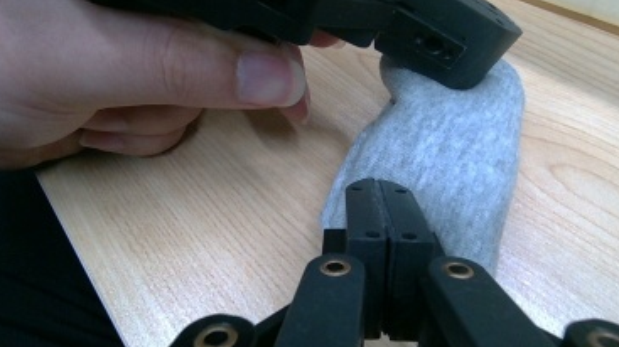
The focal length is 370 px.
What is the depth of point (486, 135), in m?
0.105
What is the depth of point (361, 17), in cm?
9.1
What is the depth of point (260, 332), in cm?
6.0
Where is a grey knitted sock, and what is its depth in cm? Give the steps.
Pixel: (439, 144)
Endpoints: (364, 130), (517, 172)
Size in pixels = sqrt((517 - 364)^2 + (172 - 130)^2) = 159 px
Actual size: about 4.5 cm
Depth = focal length * actual size / size in pixels = 370 * 4.5 / 159 = 10.5 cm
